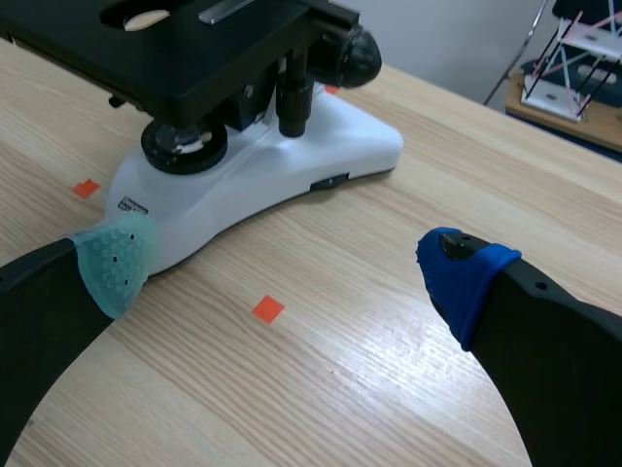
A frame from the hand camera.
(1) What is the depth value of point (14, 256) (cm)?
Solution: Roughly 31.5 centimetres.
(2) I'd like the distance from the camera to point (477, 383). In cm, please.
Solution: Roughly 29.6 centimetres.
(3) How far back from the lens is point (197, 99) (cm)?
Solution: Roughly 17.5 centimetres.
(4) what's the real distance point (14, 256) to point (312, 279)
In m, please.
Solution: Roughly 0.252 metres.
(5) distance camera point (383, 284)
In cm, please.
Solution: Roughly 33.8 centimetres.
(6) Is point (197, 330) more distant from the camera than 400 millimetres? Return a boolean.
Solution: False
